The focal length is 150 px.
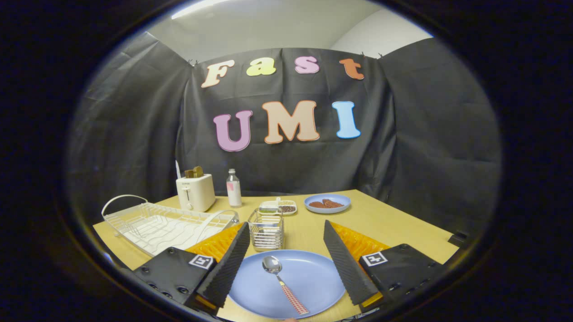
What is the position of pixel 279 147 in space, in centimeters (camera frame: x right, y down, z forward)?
(-5.1, -10.2, 100.0)

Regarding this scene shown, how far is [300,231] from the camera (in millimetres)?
394

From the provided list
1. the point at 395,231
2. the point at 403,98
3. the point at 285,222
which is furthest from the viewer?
the point at 403,98

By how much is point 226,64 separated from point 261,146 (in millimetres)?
961

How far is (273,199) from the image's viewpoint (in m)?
0.782

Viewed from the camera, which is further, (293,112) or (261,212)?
(293,112)

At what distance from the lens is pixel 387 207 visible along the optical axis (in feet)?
1.603

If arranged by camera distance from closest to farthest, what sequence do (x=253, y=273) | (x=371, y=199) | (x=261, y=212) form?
1. (x=253, y=273)
2. (x=261, y=212)
3. (x=371, y=199)

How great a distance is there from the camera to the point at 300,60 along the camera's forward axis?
99.0 centimetres

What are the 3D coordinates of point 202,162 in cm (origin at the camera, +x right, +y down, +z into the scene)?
(-62.6, 0.6, 98.8)

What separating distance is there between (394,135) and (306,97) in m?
0.749

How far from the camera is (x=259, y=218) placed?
0.504 meters

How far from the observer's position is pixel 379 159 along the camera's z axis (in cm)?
91.8

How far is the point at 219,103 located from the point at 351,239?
3.944 feet

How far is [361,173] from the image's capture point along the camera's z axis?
3.054 feet

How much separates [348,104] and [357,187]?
70.0 cm

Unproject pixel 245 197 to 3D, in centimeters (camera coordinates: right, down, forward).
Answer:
(-24.3, 24.7, 82.9)

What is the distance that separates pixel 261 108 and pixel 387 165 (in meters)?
1.010

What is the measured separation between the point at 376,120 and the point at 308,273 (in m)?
1.097

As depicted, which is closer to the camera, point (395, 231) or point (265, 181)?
point (395, 231)

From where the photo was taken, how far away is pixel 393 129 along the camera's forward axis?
904 millimetres

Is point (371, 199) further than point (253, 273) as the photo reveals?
Yes

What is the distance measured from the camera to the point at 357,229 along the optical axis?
1.195 feet
